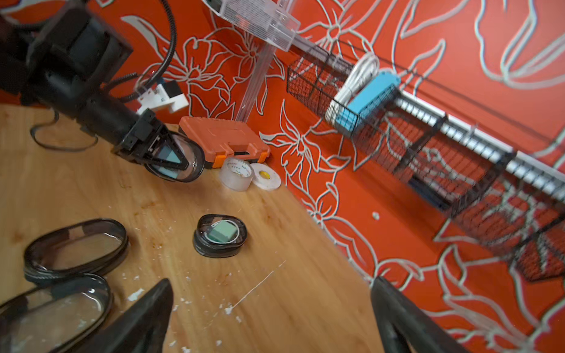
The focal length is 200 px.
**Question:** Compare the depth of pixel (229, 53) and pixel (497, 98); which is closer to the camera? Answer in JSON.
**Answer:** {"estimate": "pixel (497, 98)"}

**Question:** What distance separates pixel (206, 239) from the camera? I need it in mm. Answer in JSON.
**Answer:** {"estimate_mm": 374}

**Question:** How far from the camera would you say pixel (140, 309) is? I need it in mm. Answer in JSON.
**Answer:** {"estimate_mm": 73}

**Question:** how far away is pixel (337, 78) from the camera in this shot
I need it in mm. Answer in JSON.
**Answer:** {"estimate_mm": 592}

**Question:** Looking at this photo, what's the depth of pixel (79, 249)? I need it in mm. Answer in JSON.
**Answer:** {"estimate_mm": 290}

